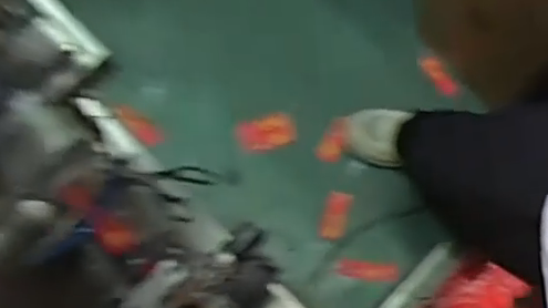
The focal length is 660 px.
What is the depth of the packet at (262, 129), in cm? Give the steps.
Opposite edges: (238, 141), (295, 124)
True size ≈ 11.4 cm
Apparent size = √((295 - 238)² + (141 - 124)²) = 59 px
Distance from the camera = focal length · true size / apparent size = 660 · 11.4 / 59 = 127.5 cm
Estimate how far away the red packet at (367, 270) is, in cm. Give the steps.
Opposite edges: (334, 267), (399, 274)
True size ≈ 12.3 cm
Apparent size = √((399 - 334)² + (274 - 267)²) = 65 px
Distance from the camera = focal length · true size / apparent size = 660 · 12.3 / 65 = 124.9 cm
